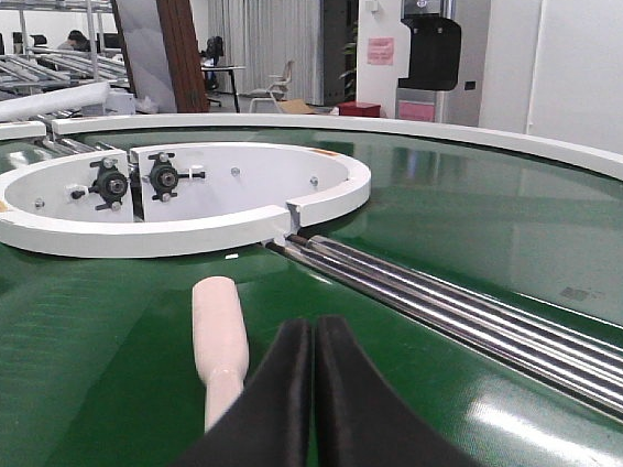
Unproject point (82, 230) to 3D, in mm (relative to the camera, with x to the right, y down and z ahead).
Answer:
(-274, -4, 651)

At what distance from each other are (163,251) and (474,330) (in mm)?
369

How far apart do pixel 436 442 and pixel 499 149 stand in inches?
55.39

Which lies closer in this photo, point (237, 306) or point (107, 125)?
point (237, 306)

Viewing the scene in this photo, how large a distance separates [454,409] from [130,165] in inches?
35.87

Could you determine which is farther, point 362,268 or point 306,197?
point 306,197

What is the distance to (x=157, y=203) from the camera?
1.181 meters

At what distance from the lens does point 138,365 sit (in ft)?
1.487

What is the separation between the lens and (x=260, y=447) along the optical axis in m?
0.076

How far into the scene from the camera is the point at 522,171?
113.1 centimetres

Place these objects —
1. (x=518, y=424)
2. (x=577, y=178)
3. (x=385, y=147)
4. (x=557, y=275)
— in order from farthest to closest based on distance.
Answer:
(x=385, y=147)
(x=577, y=178)
(x=557, y=275)
(x=518, y=424)

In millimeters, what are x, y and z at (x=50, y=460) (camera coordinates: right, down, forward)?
(-167, 145, 352)

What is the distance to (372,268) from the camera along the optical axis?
2.124 feet

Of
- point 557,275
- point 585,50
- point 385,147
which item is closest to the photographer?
point 557,275

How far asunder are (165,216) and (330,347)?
1142 millimetres

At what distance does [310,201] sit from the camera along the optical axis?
77.2cm

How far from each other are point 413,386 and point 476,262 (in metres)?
0.286

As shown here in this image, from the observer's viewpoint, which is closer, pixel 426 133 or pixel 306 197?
pixel 306 197

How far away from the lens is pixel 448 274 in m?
0.638

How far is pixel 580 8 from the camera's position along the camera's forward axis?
334.0cm

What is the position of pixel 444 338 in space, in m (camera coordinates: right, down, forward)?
(0.120, 0.095, 0.494)

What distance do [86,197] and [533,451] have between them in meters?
0.924

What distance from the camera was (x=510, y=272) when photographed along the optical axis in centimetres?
64.3
